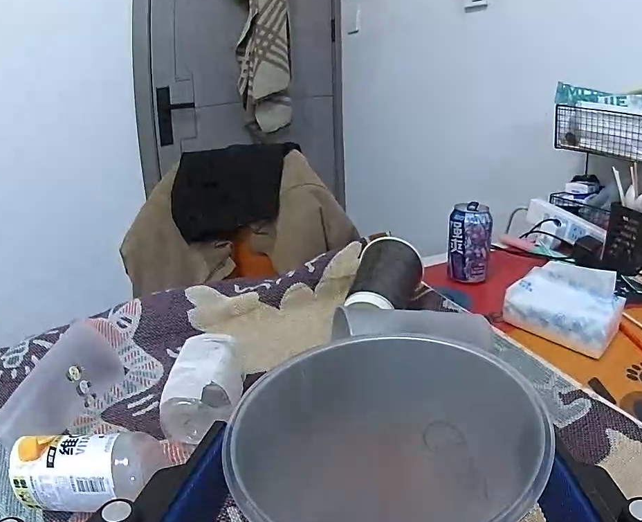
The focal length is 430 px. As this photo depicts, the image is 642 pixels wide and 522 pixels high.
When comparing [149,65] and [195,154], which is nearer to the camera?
[195,154]

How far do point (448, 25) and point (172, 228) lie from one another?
1013mm

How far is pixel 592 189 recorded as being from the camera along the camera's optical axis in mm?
737

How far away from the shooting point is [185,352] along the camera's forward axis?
373 mm

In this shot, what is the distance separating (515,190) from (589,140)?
0.412 meters

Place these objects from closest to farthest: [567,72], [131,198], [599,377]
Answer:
1. [599,377]
2. [567,72]
3. [131,198]

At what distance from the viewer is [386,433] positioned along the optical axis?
4.95 inches

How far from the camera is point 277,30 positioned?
150.3 cm

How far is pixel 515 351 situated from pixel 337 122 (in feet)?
5.390

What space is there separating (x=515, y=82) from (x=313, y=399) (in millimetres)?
1141

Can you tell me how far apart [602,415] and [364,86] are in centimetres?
162.1

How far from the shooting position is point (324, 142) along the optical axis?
1.894 m

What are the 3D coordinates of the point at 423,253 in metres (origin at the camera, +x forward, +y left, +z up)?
(1.557, -0.378, 0.030)

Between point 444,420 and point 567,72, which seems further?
point 567,72

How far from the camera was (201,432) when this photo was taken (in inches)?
12.94

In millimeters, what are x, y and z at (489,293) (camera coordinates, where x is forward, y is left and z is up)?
(582, -243, -44)

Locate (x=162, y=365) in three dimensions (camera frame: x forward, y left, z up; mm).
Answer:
(466, 189, -116)

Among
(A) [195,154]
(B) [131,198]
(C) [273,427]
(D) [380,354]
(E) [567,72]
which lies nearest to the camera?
(C) [273,427]

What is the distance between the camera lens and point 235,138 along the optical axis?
1719 millimetres

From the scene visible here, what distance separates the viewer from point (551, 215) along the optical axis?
0.743 metres

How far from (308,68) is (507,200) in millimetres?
1088

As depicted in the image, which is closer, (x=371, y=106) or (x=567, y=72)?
(x=567, y=72)

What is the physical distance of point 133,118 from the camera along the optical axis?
151.0 centimetres
